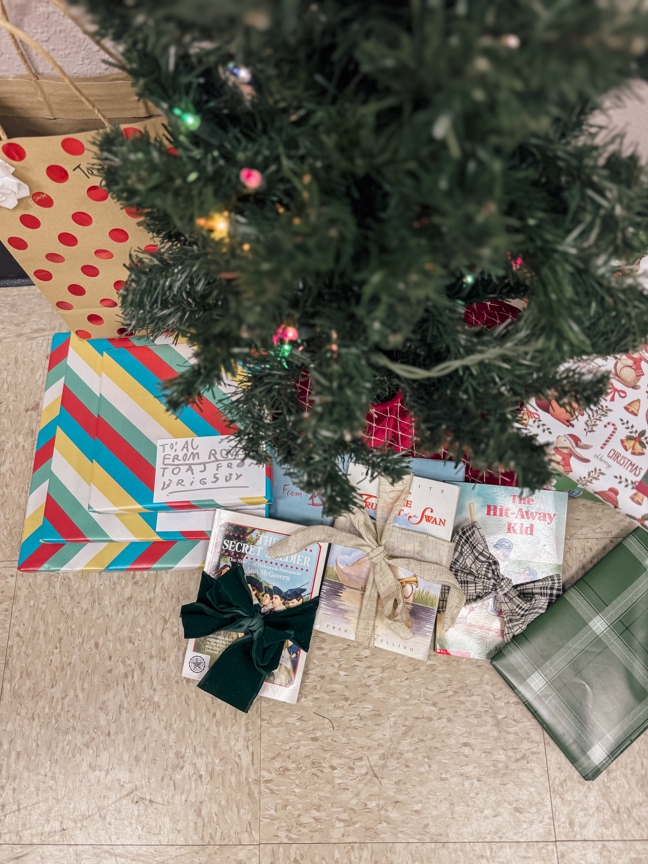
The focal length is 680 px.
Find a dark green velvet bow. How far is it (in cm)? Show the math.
Position in the image: (252, 646)
Opposite edges: (225, 573), (249, 709)
Span in the image = sqrt((249 - 225)^2 + (709 - 573)^2) = 138 px
Actual span ≈ 14.9 cm
Distance = focal length * actual span / span in the image = 680 * 14.9 / 138 = 73.4 cm
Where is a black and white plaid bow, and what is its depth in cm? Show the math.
Position in the image: (493, 581)
Opposite edges: (454, 546), (540, 614)
Span in the image = sqrt((540 - 454)^2 + (614 - 546)^2) = 110 px
Actual span ≈ 11.8 cm
Distance = focal length * actual span / span in the image = 680 * 11.8 / 110 = 72.9 cm
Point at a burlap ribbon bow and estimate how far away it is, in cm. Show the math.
Position in the image: (383, 556)
Opposite edges: (336, 519), (457, 614)
Span in the image = sqrt((457 - 336)^2 + (614 - 519)^2) = 154 px
Actual span ≈ 16.6 cm
Distance = focal length * actual span / span in the image = 680 * 16.6 / 154 = 73.3 cm
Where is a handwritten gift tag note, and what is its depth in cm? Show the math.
Position in the image: (206, 472)
Opposite edges: (156, 465), (264, 480)
Span in the image = sqrt((264 - 156)^2 + (480 - 465)^2) = 109 px
Actual span ≈ 12.8 cm
Distance = focal length * actual span / span in the image = 680 * 12.8 / 109 = 79.9 cm
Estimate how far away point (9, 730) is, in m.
0.768
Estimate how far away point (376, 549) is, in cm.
72.6
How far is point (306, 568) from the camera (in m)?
0.757
